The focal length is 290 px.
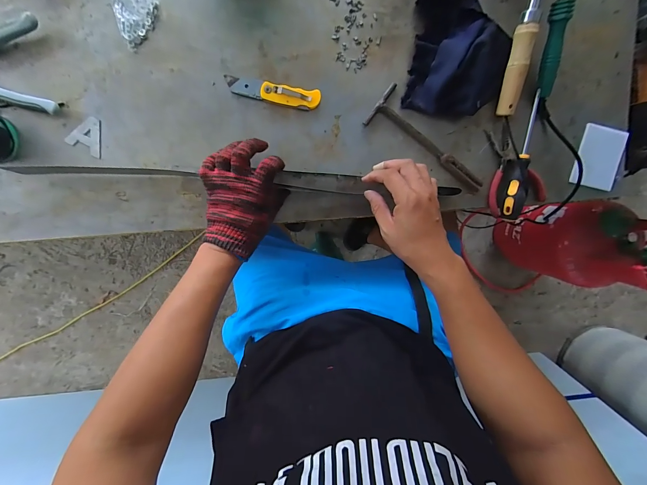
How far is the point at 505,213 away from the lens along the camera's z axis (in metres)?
0.49

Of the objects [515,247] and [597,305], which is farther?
[597,305]

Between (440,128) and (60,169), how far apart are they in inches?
23.78

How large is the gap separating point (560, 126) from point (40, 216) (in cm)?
84.5

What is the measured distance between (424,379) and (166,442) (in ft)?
0.96

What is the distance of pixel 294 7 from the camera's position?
0.44m

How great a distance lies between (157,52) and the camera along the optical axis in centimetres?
43.6

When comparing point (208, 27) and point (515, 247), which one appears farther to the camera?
point (515, 247)

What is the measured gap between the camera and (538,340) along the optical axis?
56.96 inches

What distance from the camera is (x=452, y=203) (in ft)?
1.64

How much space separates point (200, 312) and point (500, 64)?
0.57 metres

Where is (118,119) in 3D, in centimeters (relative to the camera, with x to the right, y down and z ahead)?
(-30.8, -18.5, 43.8)

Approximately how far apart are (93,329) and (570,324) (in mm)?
2206

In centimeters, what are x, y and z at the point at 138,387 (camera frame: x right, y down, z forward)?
(-18.5, 14.6, 29.2)

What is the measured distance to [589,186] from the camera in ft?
1.77

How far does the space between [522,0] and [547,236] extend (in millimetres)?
803

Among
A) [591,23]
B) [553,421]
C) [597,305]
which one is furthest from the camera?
[597,305]

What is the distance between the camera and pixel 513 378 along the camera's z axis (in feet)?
1.04

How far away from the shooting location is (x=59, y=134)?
0.44m

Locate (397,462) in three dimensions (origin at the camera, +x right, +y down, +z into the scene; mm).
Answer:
(62, 182, 242)

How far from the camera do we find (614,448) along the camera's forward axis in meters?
1.13

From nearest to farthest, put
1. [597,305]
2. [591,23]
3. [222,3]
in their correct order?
[222,3], [591,23], [597,305]

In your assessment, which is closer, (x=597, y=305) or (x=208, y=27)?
(x=208, y=27)
